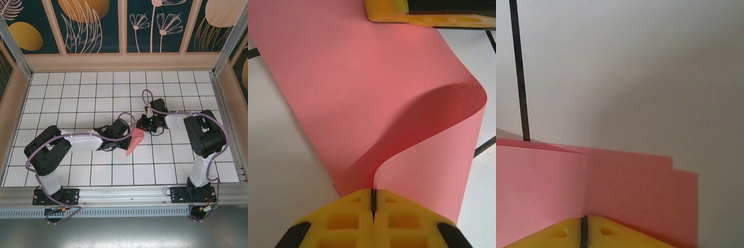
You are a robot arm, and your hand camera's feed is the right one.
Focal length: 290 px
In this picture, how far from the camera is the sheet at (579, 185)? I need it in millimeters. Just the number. 91
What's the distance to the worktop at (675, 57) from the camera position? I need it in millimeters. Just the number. 67
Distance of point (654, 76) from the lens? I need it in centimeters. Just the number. 7.1
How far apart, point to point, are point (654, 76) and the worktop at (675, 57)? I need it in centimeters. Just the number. 0.7
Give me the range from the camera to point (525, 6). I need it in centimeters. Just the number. 8.9
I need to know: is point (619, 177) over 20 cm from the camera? No.
